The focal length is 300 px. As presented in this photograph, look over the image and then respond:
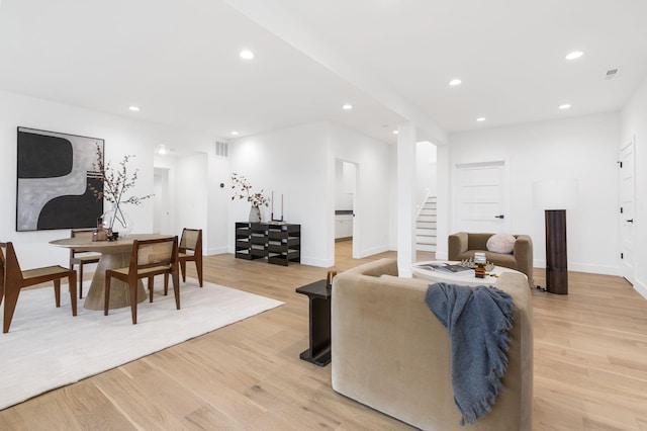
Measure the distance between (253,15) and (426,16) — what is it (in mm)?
1457

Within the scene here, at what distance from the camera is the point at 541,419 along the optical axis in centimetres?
153

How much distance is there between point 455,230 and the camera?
6.43m

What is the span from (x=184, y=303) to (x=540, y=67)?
4803 millimetres

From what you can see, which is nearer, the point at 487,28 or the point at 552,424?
the point at 552,424

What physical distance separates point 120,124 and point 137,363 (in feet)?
15.1

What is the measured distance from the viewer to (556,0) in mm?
2398

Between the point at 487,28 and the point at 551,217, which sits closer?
the point at 487,28

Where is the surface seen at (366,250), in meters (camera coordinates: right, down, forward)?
(0.93, 0.75, 6.53)

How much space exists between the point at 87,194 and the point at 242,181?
274 cm

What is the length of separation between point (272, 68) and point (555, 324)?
3.76m

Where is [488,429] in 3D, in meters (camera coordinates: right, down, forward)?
(0.66, 0.85, 1.21)

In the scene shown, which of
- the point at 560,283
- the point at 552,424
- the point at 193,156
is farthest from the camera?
the point at 193,156

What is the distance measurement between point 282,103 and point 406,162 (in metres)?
2.11

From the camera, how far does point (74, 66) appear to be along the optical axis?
3367mm

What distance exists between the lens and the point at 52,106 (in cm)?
446

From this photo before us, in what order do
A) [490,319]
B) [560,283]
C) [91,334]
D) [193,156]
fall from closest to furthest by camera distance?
[490,319] → [91,334] → [560,283] → [193,156]

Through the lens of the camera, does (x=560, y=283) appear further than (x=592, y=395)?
Yes

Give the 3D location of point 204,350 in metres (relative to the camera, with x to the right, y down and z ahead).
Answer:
(-0.88, 1.00, 2.25)

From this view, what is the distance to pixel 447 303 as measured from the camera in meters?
1.24

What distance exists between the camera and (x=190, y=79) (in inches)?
144

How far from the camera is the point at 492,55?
322 centimetres

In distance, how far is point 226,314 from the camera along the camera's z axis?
2955 mm
